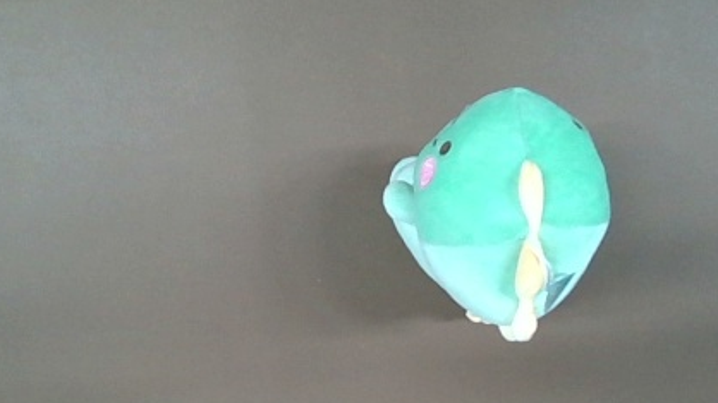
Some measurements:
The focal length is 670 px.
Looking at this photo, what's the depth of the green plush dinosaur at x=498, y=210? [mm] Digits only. 328
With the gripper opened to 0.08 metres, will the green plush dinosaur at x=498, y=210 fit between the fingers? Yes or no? No.
